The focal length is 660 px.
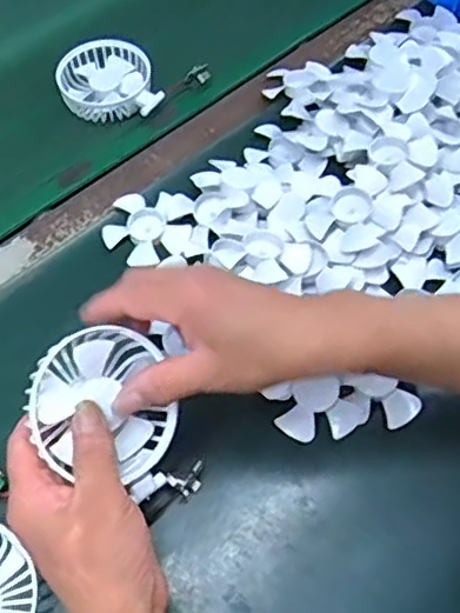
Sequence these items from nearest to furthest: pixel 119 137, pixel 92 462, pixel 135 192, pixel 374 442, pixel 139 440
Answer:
1. pixel 92 462
2. pixel 139 440
3. pixel 374 442
4. pixel 135 192
5. pixel 119 137

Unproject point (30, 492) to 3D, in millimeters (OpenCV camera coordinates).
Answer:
(-108, 99, 361)

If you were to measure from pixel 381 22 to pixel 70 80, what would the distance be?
332 millimetres

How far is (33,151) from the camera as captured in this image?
62.3cm

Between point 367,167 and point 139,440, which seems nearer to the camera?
point 139,440

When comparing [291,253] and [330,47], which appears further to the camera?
[330,47]

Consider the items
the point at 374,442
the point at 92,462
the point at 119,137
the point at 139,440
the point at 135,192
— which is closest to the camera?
the point at 92,462

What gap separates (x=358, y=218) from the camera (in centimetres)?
52.4

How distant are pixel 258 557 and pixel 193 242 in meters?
0.24

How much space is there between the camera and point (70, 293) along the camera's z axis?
51.6 centimetres

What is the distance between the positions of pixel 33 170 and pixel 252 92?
0.748ft

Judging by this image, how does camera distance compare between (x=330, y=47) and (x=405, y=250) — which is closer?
(x=405, y=250)

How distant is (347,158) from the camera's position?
1.825 ft

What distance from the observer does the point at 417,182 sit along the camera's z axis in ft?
1.75

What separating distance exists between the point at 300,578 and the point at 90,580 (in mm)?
154

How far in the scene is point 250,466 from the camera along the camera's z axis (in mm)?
475

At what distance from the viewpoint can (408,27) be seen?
2.186ft

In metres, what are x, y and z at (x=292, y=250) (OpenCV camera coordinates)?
(0.048, -0.044, 0.513)

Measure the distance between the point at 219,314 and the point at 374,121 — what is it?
288mm

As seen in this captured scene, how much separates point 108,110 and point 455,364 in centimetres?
38.8

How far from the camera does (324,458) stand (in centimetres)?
47.5

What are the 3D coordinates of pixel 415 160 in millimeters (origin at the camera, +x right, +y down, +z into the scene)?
(148, -117, 528)

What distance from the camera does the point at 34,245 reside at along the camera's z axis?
1.787 ft
